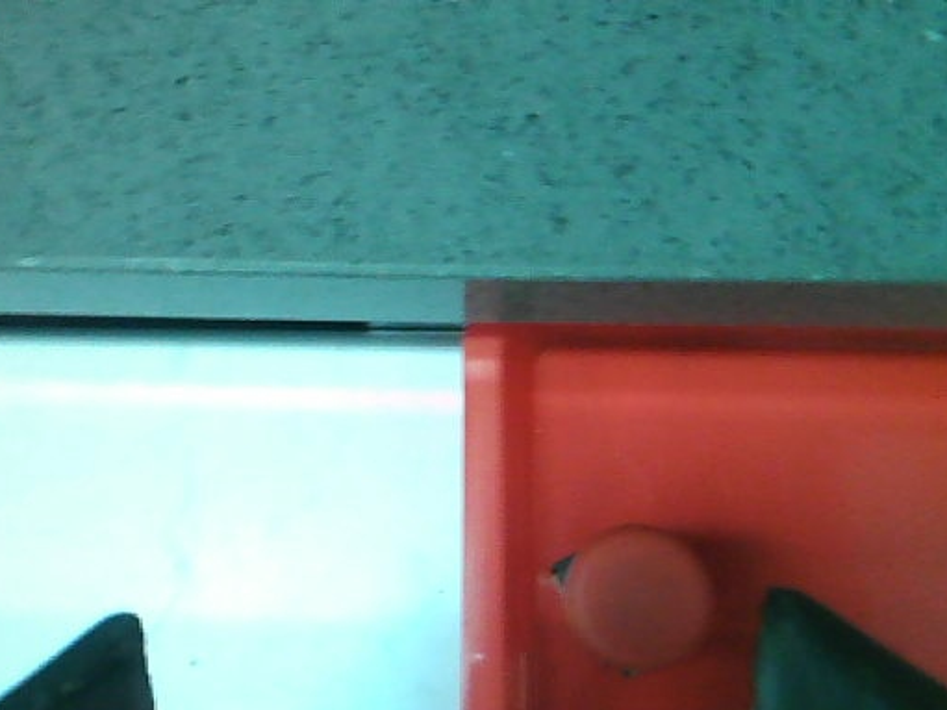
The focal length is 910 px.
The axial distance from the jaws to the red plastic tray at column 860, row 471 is 18.8 cm.
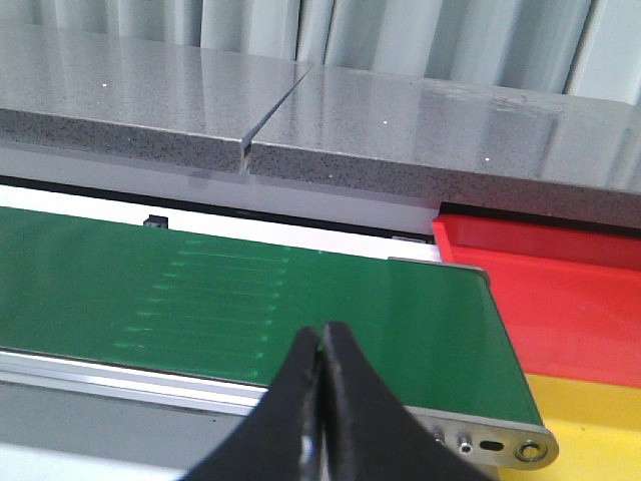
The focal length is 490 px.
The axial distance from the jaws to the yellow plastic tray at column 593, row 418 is 17.8 cm.
